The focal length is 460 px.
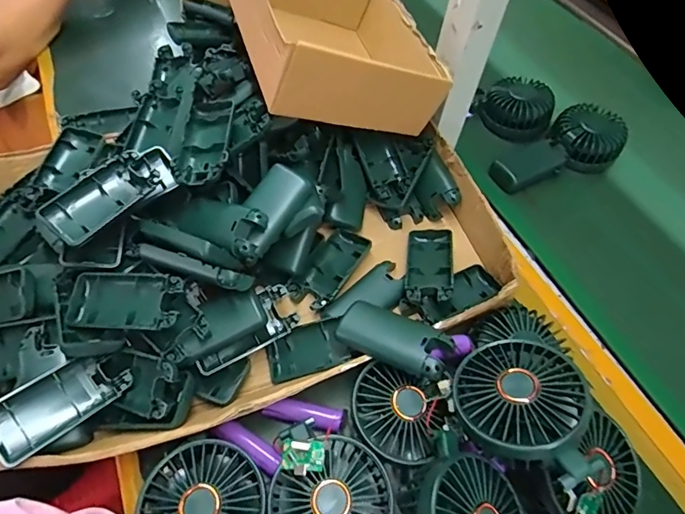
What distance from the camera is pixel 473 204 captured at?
46.2 cm

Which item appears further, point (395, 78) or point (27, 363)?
point (395, 78)

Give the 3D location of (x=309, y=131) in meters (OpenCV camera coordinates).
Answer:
(-0.032, -0.125, 0.455)

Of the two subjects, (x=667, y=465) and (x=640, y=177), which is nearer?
(x=667, y=465)

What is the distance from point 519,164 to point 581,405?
333 millimetres

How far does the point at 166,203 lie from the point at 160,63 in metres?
0.180

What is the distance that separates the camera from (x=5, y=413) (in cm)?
32.5

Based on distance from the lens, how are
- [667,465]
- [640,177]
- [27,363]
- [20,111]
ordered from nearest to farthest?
[27,363], [667,465], [640,177], [20,111]

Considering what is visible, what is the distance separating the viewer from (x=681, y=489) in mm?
380

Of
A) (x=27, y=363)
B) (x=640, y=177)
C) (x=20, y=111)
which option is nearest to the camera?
(x=27, y=363)

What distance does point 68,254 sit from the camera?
1.240 ft

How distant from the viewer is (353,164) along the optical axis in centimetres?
49.2

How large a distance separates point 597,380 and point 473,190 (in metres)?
0.213

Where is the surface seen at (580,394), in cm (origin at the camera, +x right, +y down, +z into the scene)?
(15.8, 9.1, 30.4)

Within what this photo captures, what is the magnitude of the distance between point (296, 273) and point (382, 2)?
1.140 ft

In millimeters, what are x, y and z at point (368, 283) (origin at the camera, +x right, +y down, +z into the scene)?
(26, 26, 448)

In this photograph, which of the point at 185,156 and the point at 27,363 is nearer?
the point at 27,363

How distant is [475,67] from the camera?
0.467 metres

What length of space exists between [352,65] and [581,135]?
0.323 m

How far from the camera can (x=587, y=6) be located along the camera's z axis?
803mm

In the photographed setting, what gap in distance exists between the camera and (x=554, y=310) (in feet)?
1.495

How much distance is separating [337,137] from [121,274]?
0.242 meters

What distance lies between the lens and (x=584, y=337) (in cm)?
44.0
